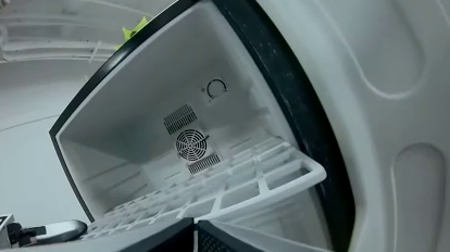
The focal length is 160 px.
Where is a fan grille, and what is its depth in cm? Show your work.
Pixel: (191, 142)
Edges: (191, 129), (191, 161)
Span in the image = 161 - 129 = 32 px
True span ≈ 8.1 cm
Distance = focal length × true span / span in the image = 160 × 8.1 / 32 = 40.5 cm
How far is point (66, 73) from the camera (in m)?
1.88
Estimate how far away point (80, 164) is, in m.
0.30
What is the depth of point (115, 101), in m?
0.28
